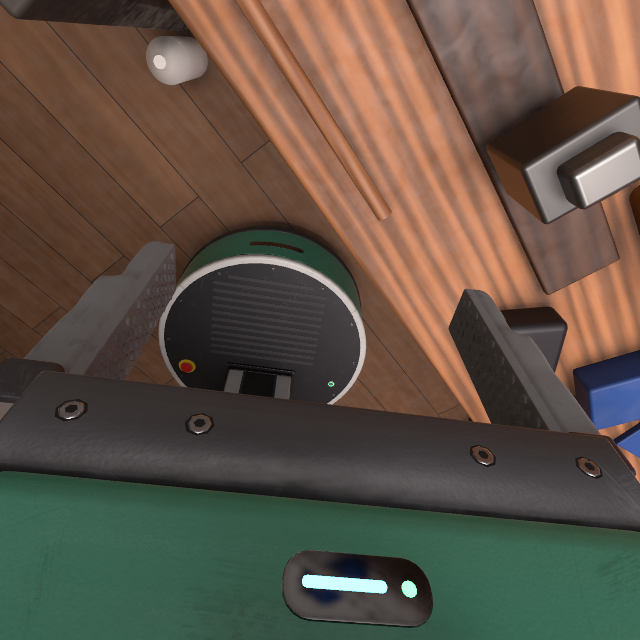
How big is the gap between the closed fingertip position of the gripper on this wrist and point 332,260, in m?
1.018

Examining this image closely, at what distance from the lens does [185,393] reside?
0.249ft

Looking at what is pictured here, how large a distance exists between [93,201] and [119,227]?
95 millimetres

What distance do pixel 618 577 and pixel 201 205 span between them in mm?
1268

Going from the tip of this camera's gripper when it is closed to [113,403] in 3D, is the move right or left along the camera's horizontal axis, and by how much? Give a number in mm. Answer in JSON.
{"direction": "left", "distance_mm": 35}

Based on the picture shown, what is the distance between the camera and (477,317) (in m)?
0.150

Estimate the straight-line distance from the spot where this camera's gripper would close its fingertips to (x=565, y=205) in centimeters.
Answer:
28.1

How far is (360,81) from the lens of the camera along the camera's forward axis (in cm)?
41.0

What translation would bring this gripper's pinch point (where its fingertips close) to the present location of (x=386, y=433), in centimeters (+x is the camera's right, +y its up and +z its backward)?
(1.2, -3.3, 8.8)

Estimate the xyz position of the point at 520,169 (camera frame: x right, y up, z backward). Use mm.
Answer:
(159, 119, -331)

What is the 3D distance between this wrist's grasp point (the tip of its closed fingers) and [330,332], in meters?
0.968

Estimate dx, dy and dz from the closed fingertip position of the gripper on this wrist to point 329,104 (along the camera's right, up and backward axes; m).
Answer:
(0.009, 0.205, -0.257)

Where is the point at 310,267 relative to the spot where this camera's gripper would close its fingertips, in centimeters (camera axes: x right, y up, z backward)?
(-2.4, 11.8, -86.9)

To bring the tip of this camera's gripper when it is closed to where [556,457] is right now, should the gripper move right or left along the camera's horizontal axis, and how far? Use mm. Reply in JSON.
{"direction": "right", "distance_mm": 44}

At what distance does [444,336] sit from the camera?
1.912 ft

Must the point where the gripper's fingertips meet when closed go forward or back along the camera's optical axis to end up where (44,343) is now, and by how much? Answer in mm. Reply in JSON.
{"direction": "back", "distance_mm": 66}

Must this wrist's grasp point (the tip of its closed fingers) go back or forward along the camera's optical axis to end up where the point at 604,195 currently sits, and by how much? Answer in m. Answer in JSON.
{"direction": "forward", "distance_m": 0.145}

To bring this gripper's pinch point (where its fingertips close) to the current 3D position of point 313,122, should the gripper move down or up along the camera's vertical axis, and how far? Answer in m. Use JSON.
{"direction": "up", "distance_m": 0.191}

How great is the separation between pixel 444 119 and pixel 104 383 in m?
0.448

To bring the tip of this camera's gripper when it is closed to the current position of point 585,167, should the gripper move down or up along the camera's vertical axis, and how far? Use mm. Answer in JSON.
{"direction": "up", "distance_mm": 97}
